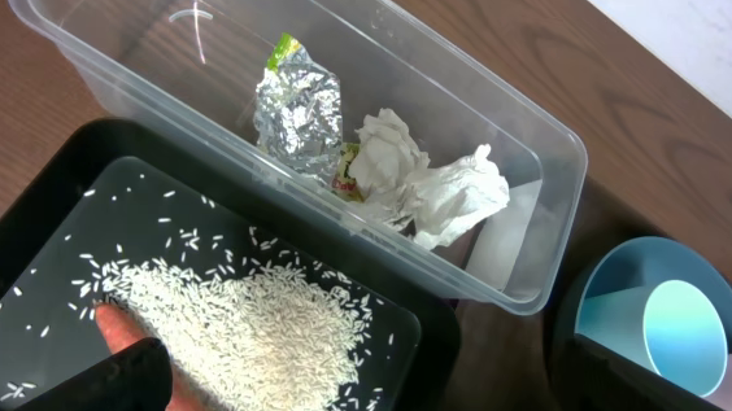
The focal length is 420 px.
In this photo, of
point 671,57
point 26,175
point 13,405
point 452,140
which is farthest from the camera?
point 671,57

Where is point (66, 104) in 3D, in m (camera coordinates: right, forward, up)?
(-0.197, 0.271, 0.067)

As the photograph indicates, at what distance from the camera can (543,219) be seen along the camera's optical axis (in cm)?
28.5

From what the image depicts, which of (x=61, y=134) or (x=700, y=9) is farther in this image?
(x=700, y=9)

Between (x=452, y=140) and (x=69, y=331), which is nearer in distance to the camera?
(x=69, y=331)

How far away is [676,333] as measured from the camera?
0.312 m

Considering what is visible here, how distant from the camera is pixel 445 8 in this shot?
0.405 meters

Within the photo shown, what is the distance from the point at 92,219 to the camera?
0.842 ft

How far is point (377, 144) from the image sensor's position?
310 mm

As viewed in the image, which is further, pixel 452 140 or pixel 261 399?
pixel 452 140

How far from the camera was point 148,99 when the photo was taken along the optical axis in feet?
0.653

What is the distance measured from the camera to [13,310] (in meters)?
0.233

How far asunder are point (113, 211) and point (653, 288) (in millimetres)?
360

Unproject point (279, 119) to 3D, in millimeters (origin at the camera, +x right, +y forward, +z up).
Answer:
(-59, 287, 58)

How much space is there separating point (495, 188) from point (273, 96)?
16.5 cm

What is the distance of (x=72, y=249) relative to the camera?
9.81 inches

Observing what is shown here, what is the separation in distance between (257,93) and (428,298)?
0.187m

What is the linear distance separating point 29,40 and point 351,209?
9.78 inches

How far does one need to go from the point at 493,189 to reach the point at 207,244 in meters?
0.197

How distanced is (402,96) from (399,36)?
1.97 inches

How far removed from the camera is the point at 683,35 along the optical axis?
0.467 m

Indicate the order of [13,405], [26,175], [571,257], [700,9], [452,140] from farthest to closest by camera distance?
1. [700,9]
2. [571,257]
3. [452,140]
4. [26,175]
5. [13,405]

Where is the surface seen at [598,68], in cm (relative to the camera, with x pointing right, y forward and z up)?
(25.2, 45.9, 14.9)
